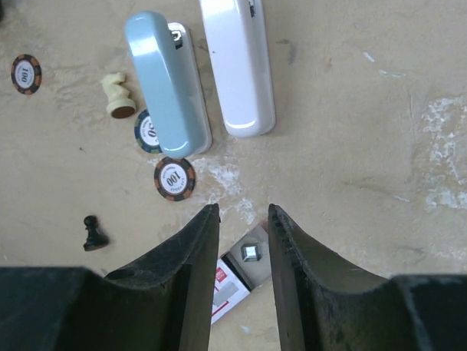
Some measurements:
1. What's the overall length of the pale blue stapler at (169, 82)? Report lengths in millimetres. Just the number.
101
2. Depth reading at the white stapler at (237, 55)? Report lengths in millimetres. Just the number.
209
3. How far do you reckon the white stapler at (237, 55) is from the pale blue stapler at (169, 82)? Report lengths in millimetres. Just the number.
53
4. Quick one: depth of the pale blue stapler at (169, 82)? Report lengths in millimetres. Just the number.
230
